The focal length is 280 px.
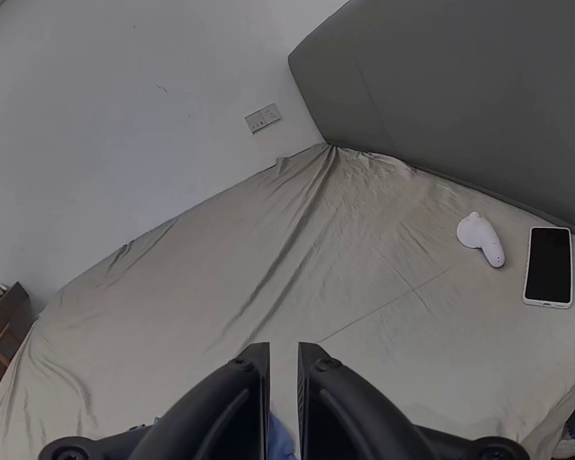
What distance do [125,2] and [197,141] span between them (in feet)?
2.98

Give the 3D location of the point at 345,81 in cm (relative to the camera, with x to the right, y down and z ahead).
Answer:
(19.2, -48.7, 83.5)

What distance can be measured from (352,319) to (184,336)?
1.211ft

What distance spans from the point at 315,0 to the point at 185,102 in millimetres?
908

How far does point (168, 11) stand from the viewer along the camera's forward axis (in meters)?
1.08

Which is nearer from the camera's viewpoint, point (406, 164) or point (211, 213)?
point (406, 164)

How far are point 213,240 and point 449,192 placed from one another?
29.26 inches

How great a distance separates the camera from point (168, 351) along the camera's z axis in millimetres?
542

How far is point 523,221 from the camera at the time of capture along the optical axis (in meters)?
0.41

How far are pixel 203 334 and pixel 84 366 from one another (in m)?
0.45

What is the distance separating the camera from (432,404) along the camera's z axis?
262 millimetres

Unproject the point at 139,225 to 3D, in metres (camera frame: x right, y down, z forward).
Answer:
(-0.844, -0.026, 1.477)

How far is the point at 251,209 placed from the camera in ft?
3.48

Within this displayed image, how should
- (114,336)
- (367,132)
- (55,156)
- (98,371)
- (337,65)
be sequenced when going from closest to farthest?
1. (98,371)
2. (114,336)
3. (337,65)
4. (367,132)
5. (55,156)

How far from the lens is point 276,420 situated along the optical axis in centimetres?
32.6

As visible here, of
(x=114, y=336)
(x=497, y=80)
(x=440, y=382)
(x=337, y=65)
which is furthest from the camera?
(x=337, y=65)

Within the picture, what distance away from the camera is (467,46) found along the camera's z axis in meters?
0.34

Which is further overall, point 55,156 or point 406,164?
point 55,156

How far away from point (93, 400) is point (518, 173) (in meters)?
1.00

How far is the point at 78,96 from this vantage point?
3.695 ft

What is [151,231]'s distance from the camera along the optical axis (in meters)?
1.47

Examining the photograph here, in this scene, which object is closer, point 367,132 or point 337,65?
point 337,65

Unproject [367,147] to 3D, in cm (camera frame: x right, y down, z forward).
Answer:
(29.4, -30.4, 99.1)
